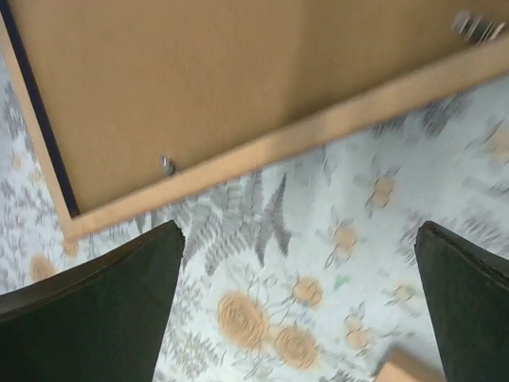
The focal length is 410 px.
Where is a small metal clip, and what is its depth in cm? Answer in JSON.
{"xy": [478, 29], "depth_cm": 18.2}
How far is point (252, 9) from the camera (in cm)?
22.5
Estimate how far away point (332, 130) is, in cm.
21.7
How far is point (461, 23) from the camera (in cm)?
18.4
